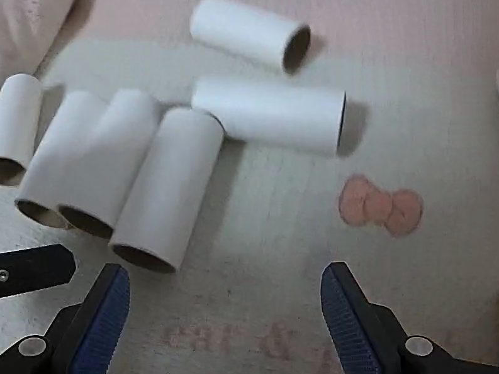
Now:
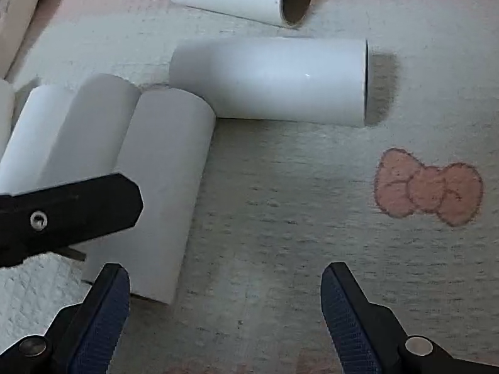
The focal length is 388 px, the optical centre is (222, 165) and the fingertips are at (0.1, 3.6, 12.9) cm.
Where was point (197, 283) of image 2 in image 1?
[197, 260]
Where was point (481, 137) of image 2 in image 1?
[426, 173]
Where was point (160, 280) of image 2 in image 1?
[171, 254]
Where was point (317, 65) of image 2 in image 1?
[305, 107]
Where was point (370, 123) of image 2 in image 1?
[340, 154]
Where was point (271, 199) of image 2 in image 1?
[260, 202]
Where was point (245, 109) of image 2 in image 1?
[247, 133]
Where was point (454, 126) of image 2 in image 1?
[406, 162]
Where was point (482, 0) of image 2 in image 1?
[445, 67]
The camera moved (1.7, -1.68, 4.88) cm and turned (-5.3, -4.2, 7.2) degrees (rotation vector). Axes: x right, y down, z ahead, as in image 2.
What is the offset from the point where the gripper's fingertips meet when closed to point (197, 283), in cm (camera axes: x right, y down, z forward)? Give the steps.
Match in image 1: (197, 260)
Lens distortion: small
Corrected for the turn = (197, 260) rotated by (5.3, 4.2, -7.2) degrees = (235, 223)
Parallax in y = 223 - 283 = -60 px
Pixels from centre = 223 - 165 = 58 px
Depth = (focal length × move down - pixels from centre × move ahead) / parallax = (388 × (-1.68) - 58 × 4.88) / (-60) = (-651.84 - 283.04) / (-60) = -934.88 / (-60) = 15.6 cm
Right of the camera ≈ -1.1 cm
Down from the camera ≈ 4.9 cm
Offset = (right, down, depth) - fingertips = (-1.1, 4.9, 15.6) - (0.1, 3.6, 12.9) = (-1.2, 1.3, 2.7) cm
Between the fingers? no
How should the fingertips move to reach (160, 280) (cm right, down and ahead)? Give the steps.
Match in image 1: (171, 254)
Lens distortion: small
Corrected for the turn = (171, 254) rotated by (5.3, 4.2, -7.2) degrees = (209, 220)
Parallax in y = 220 - 280 = -60 px
Pixels from centre = 220 - 165 = 55 px
Depth = (focal length × move down - pixels from centre × move ahead) / parallax = (388 × (-1.68) - 55 × 4.88) / (-60) = (-651.84 - 268.4) / (-60) = -920.24 / (-60) = 15.3 cm
Right of the camera ≈ -2.6 cm
Down from the camera ≈ 4.7 cm
Offset = (right, down, depth) - fingertips = (-2.6, 4.7, 15.3) - (0.1, 3.6, 12.9) = (-2.7, 1.1, 2.4) cm
Between the fingers? no
